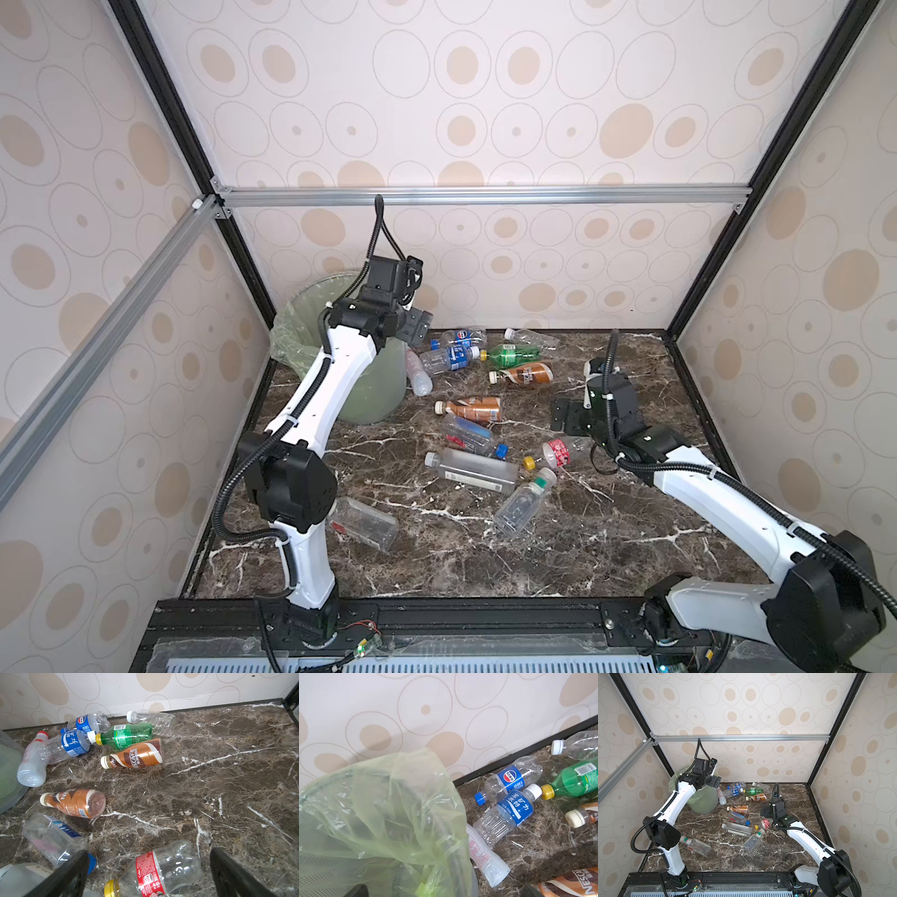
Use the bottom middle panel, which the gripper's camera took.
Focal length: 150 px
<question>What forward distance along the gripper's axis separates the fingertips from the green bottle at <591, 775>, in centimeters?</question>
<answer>23</answer>
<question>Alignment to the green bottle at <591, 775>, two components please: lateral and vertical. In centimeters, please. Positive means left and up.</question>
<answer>(-29, +0)</answer>
